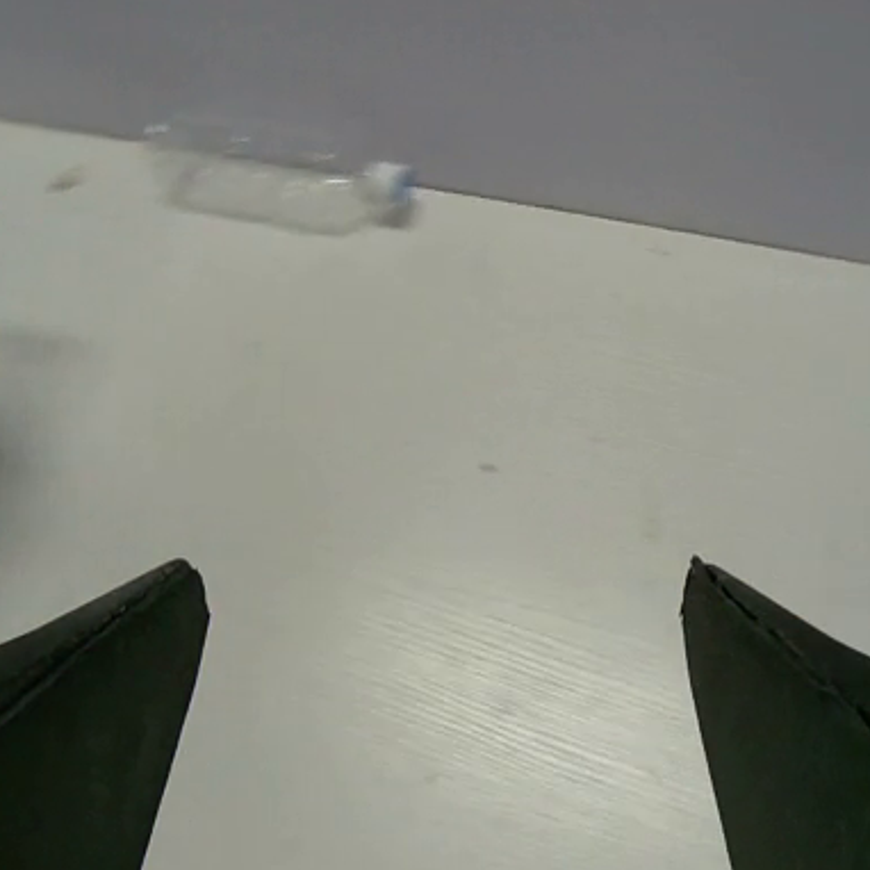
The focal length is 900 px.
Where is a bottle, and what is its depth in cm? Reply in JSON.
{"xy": [281, 174], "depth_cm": 71.7}
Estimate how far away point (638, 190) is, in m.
0.623
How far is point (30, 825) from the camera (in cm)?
9.3
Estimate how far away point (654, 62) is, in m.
0.528
